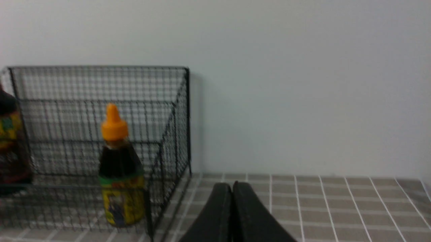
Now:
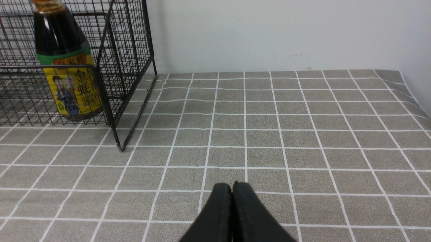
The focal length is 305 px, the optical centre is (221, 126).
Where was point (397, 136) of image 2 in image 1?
out of view
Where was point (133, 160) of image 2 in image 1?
out of view
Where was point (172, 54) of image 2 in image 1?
[206, 157]
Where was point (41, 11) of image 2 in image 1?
[107, 145]
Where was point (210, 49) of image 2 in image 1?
[239, 154]
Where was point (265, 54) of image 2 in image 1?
[289, 160]
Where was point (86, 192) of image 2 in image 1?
out of view
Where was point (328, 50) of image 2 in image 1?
[349, 159]
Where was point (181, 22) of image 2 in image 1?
[215, 132]
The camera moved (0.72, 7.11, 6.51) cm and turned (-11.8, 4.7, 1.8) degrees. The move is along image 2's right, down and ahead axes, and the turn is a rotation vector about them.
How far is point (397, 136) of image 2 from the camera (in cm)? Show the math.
Same point in image 1: out of view, so can't triangulate
Estimated depth ~ 41.4 cm
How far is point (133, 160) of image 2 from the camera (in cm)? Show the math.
Same point in image 1: out of view, so can't triangulate
Estimated depth ~ 38.7 cm
